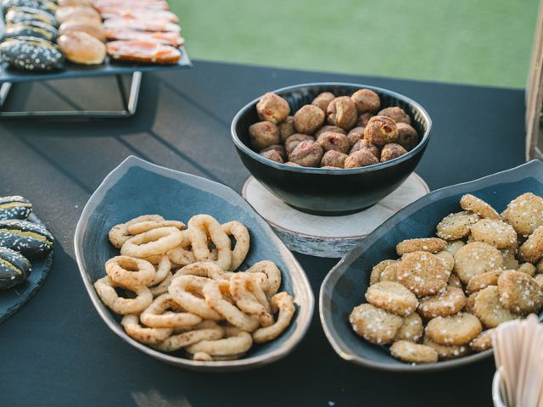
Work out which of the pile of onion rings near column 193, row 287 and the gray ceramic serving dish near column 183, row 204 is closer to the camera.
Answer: The pile of onion rings
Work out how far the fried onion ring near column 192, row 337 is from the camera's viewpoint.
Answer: About 30.1in
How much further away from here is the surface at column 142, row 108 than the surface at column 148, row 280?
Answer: About 18.8in
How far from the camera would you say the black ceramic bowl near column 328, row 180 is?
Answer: About 34.6in
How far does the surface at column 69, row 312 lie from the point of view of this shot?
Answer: About 34.1in
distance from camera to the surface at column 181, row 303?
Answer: About 30.8in
